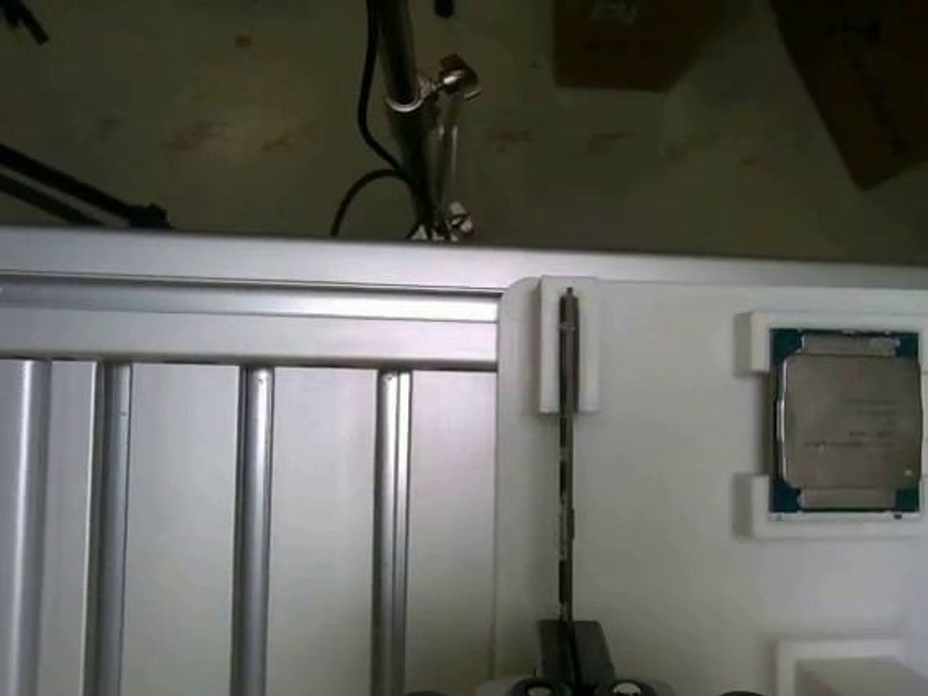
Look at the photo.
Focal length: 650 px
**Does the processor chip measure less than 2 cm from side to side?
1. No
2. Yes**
1

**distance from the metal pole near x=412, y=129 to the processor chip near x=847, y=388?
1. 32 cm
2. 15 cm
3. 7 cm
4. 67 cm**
1

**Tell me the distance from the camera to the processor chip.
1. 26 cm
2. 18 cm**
2

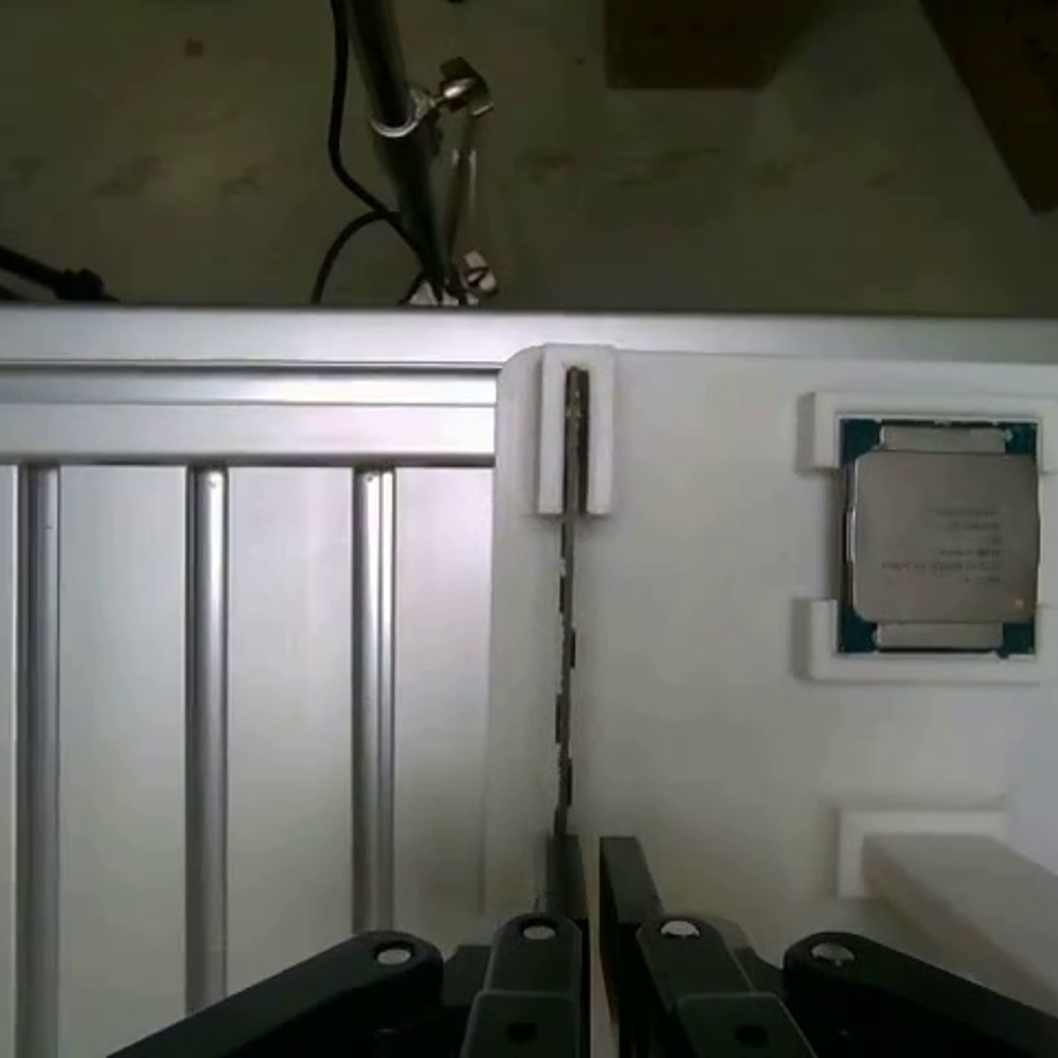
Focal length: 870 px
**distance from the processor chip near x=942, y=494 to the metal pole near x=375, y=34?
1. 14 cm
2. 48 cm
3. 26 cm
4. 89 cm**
3

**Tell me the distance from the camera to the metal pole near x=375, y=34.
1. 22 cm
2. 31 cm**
2

